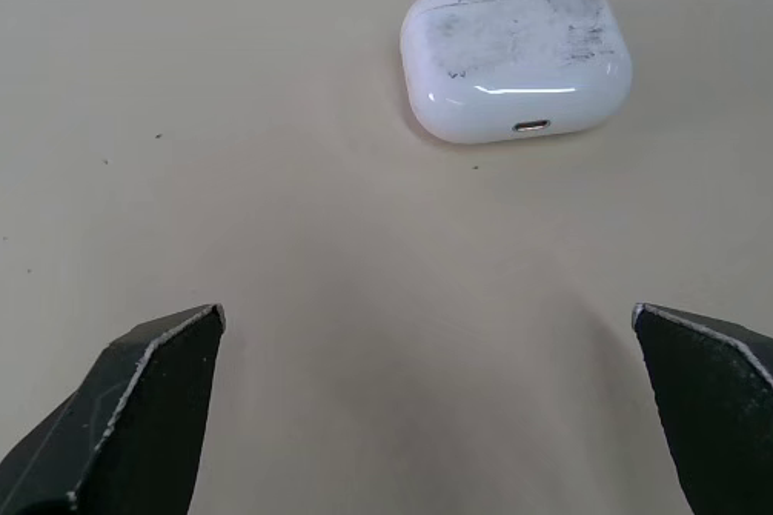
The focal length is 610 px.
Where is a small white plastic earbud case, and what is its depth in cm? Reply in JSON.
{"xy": [515, 57], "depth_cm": 12.7}
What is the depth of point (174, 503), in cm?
7.5
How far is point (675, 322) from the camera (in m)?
0.088
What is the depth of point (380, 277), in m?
0.121
